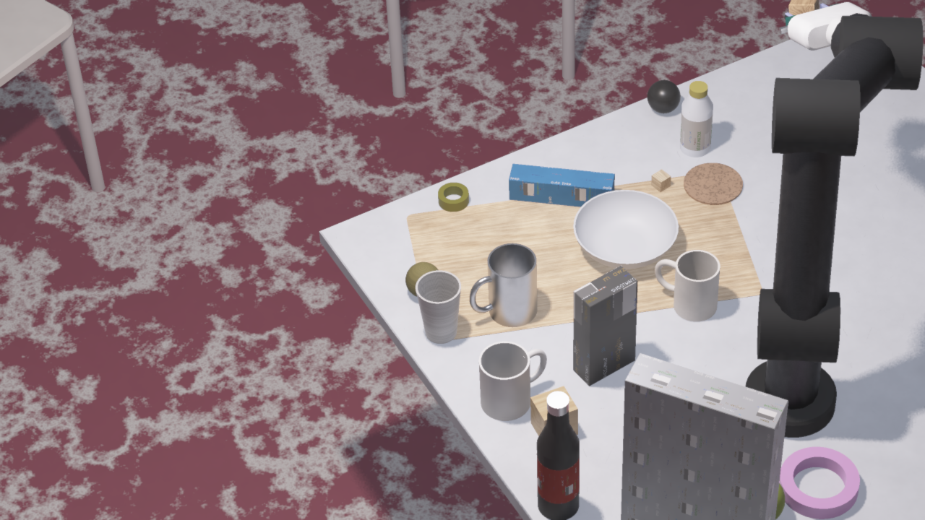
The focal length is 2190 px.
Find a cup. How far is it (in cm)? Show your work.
Position in the image: (439, 305)
Edges: (438, 270), (438, 343)
Apparent size = 343 - 270 = 73 px
Physical size ≈ 11.3 cm
Distance = focal length × physical size / apparent size = 2190 × 11.3 / 73 = 339.0 cm
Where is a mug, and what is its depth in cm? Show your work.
Position in the image: (509, 285)
Edges: (503, 244), (503, 325)
Apparent size = 325 - 244 = 81 px
Physical size ≈ 12.6 cm
Distance = focal length × physical size / apparent size = 2190 × 12.6 / 81 = 340.7 cm
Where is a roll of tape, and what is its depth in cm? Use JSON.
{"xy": [827, 462], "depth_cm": 317.1}
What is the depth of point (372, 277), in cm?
348.2
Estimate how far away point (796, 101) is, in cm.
293.4
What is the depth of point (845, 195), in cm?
357.5
